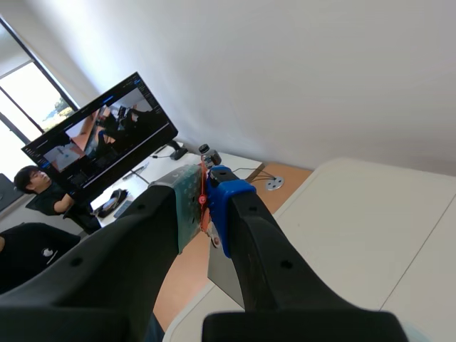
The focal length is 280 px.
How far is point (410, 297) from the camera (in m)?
0.363
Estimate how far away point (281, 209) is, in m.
0.605
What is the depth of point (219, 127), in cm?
132.2
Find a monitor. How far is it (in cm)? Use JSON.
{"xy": [84, 153], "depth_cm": 129.3}
